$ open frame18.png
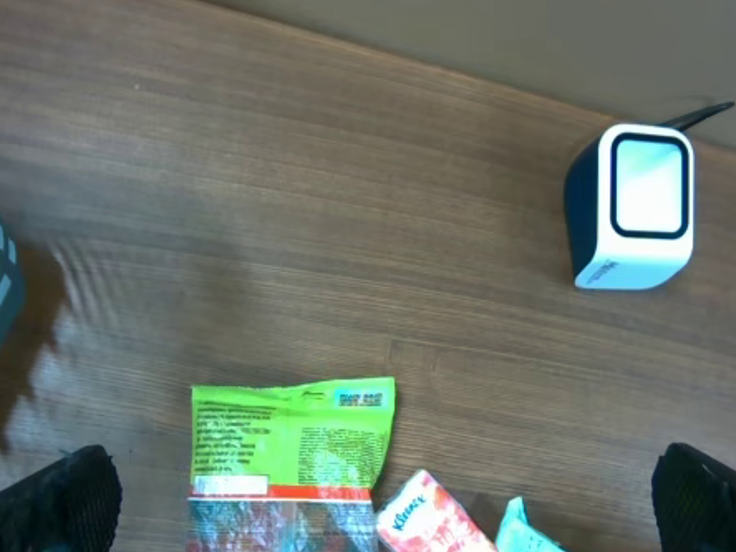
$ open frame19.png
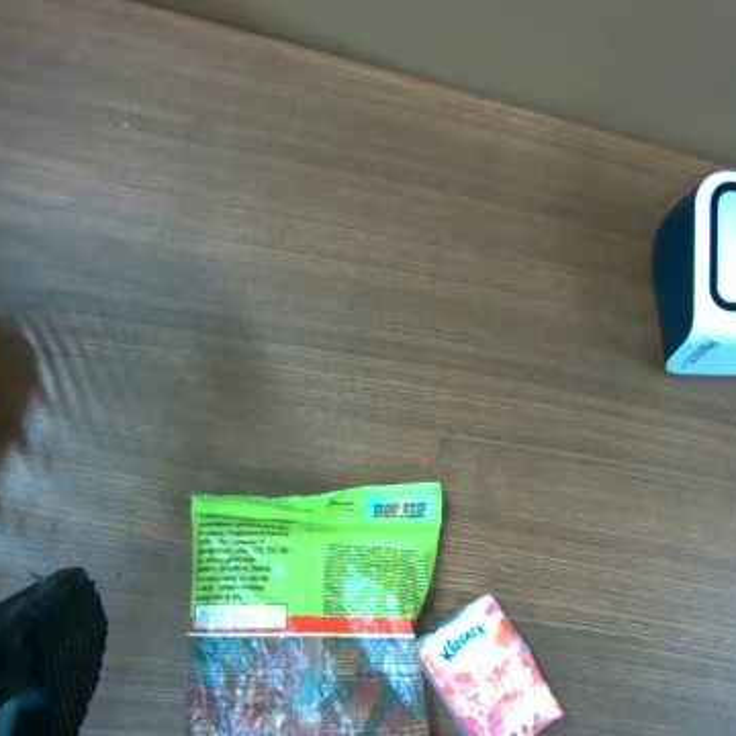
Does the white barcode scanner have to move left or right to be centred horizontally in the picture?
Left

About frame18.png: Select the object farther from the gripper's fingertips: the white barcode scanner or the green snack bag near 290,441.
The white barcode scanner

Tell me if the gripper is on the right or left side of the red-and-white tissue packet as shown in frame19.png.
Left

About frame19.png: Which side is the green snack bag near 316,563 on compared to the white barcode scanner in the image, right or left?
Left

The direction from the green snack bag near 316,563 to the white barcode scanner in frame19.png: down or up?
Up

